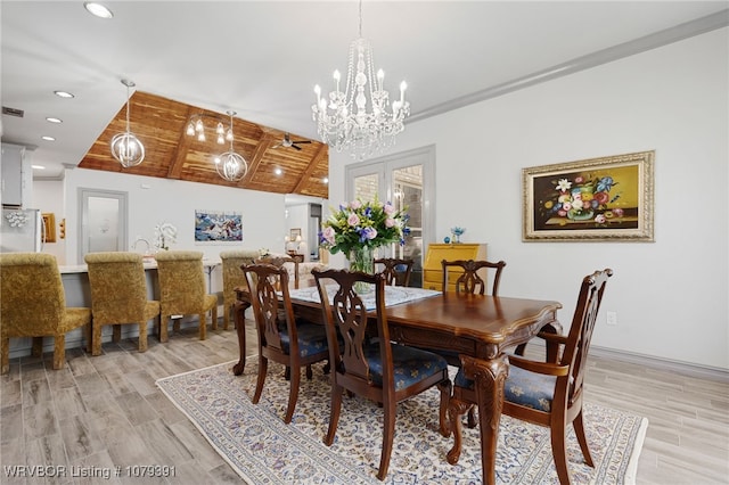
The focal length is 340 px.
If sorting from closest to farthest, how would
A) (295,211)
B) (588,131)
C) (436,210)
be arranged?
(588,131)
(436,210)
(295,211)

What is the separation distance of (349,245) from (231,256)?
8.27 feet

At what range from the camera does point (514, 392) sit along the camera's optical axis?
152cm

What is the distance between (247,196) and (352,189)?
14.7ft

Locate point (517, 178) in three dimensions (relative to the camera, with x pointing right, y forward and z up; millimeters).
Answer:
(1655, 3674, 695)

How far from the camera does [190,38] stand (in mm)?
2857

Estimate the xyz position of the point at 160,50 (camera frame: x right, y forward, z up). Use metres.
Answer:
(-1.82, 3.03, 1.71)

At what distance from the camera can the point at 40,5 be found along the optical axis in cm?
242

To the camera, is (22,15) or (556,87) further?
(556,87)

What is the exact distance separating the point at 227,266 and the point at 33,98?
2.82 metres

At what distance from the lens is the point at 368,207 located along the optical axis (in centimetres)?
229

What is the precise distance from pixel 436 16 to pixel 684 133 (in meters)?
2.24

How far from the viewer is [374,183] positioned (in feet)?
16.9

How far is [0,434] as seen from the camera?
1.99m

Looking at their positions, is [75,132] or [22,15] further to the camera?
[75,132]

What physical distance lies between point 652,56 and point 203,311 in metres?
5.04

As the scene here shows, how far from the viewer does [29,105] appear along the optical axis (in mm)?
4004

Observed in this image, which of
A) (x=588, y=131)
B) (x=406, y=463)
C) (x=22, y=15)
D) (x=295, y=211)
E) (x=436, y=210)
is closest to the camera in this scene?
(x=406, y=463)

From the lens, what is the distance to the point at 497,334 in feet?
4.64

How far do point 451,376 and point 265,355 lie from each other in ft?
4.92

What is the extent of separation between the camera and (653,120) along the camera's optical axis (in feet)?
9.59

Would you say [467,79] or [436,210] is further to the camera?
[436,210]

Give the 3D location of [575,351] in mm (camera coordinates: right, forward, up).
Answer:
(856, 1378, -441)
